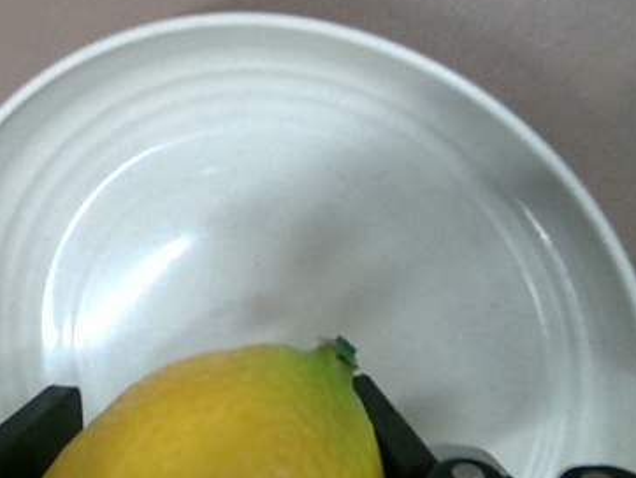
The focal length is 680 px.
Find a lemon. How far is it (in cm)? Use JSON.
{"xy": [208, 459], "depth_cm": 10.3}
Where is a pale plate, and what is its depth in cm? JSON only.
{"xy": [287, 178], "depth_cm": 18.3}
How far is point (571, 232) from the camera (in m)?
0.16
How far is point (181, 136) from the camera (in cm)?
18.7
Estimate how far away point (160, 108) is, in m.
0.18
